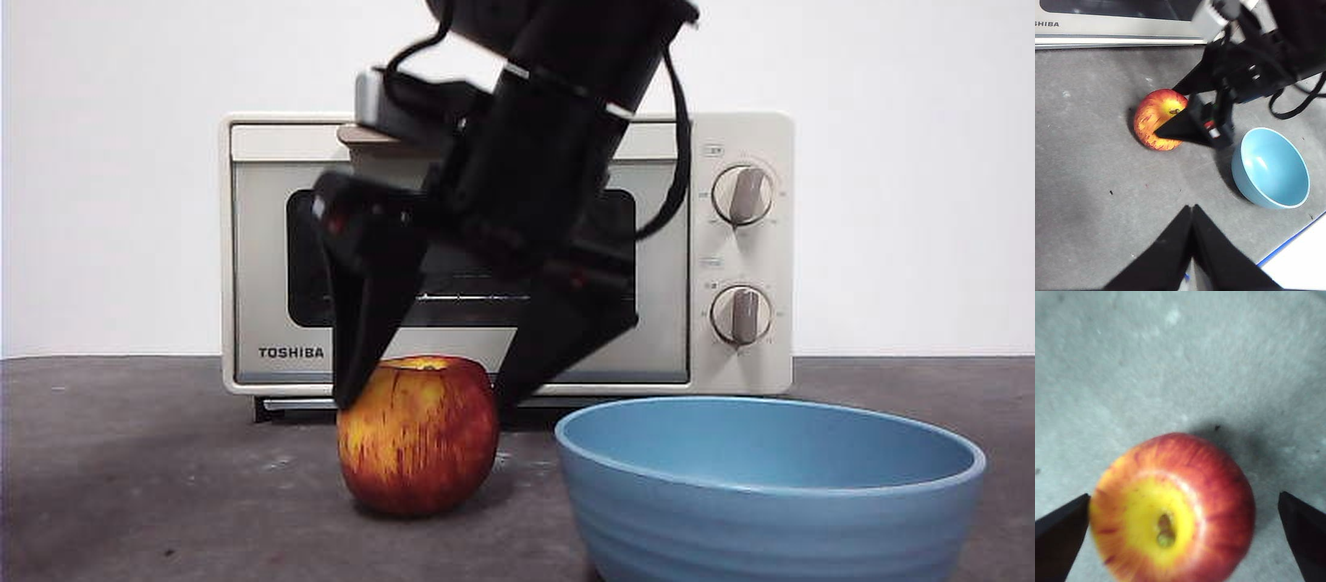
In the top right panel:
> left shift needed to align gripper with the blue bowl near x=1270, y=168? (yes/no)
no
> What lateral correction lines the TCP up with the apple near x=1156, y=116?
left 0.043m
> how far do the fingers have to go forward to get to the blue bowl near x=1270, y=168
~0.294m
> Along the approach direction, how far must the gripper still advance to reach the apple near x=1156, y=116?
~0.208m
